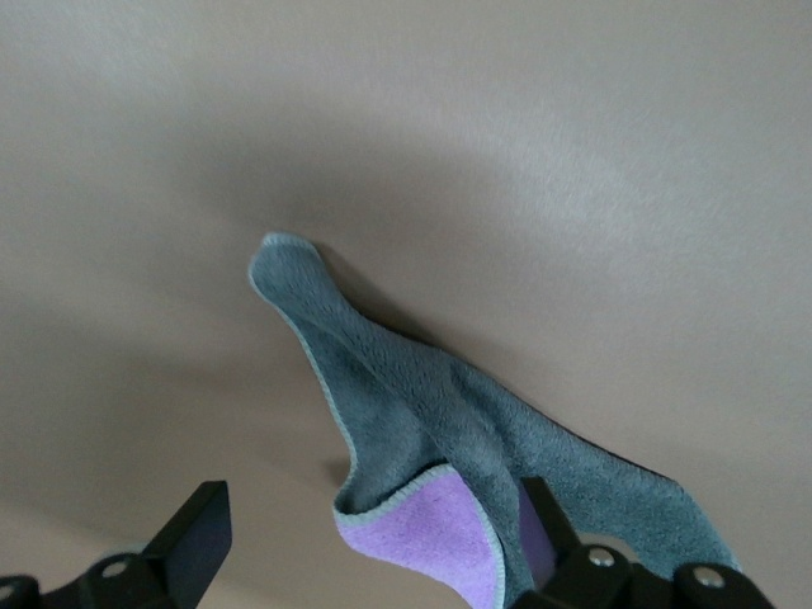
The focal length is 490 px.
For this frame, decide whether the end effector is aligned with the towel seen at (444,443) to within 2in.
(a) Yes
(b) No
a
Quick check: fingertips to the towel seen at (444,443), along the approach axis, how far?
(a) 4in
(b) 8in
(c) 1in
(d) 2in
d
